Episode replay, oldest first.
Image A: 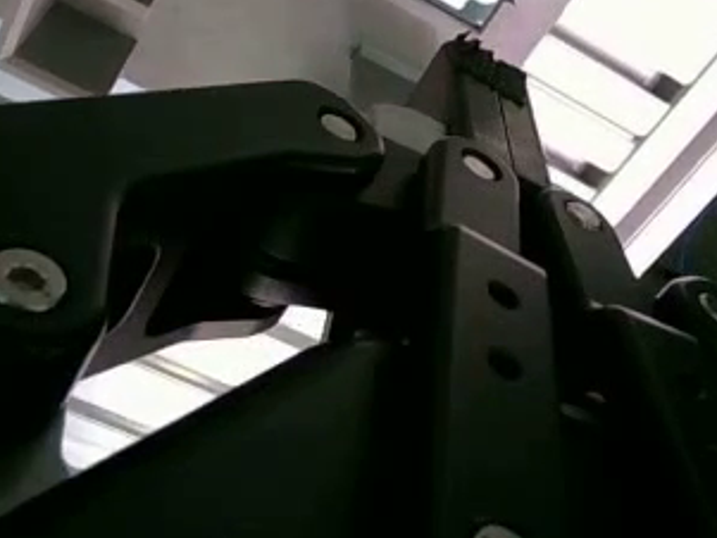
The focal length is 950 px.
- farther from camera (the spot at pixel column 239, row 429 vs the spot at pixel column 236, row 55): The spot at pixel column 236, row 55.
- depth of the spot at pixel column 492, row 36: 28.4 centimeters.
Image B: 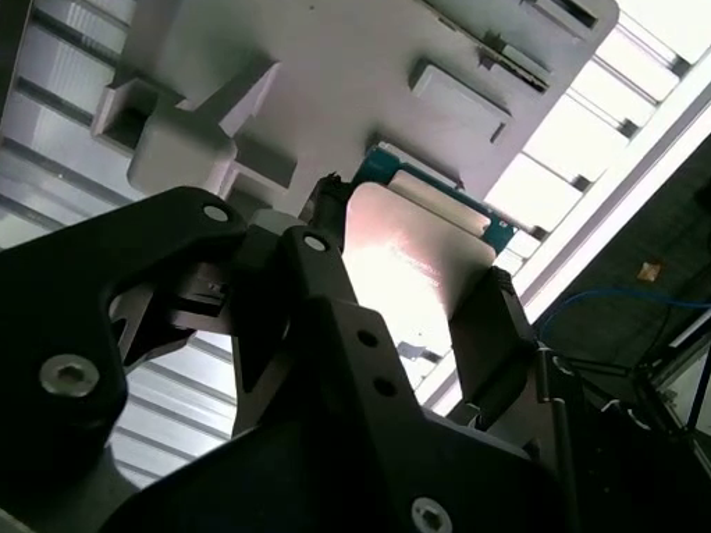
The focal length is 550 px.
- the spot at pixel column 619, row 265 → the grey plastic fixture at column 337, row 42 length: 113.4 centimeters.
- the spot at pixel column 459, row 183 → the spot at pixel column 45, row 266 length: 27.2 centimeters.
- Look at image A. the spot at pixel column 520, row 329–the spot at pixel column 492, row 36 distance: 20.6 centimeters.
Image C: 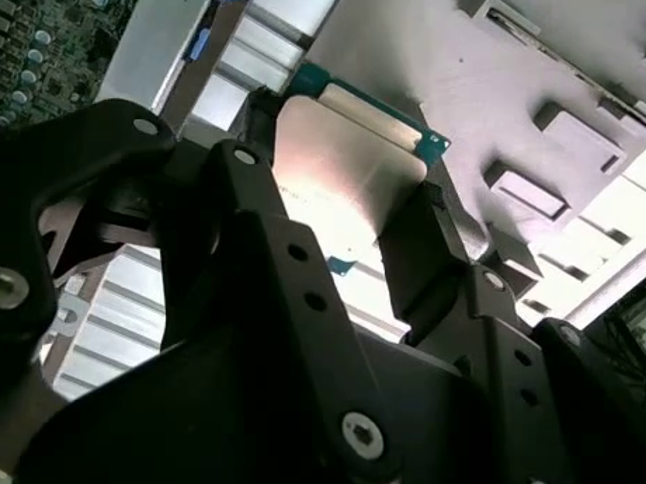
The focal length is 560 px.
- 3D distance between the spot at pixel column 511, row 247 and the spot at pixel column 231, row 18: 23.3 centimeters.
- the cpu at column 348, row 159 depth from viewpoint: 14.6 centimeters.
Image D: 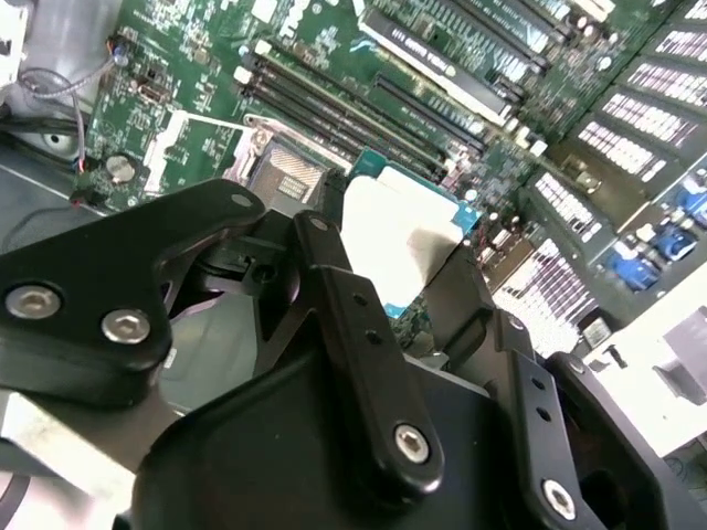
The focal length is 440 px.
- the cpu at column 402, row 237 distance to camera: 14.6 centimeters.
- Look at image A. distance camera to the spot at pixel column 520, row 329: 9.4 centimeters.
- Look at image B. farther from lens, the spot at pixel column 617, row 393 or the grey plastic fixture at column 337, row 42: The spot at pixel column 617, row 393.
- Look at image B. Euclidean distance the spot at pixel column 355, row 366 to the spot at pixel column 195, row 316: 4.2 centimeters.
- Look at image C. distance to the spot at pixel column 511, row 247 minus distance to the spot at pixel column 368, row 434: 31.4 centimeters.
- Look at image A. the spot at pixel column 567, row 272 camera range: 11.6 centimeters.
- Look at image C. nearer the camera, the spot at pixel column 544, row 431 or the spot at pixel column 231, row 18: The spot at pixel column 544, row 431.
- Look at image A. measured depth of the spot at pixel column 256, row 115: 11.2 centimeters.
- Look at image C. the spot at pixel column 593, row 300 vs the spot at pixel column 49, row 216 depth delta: 35.9 centimeters.
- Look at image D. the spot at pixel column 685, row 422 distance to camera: 48.0 centimeters.
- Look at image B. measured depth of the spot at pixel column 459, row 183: 32.5 centimeters.
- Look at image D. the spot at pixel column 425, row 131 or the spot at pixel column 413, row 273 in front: The spot at pixel column 413, row 273.
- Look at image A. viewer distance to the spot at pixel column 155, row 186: 9.6 centimeters.
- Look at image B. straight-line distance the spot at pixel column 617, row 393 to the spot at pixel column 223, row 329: 147.4 centimeters.
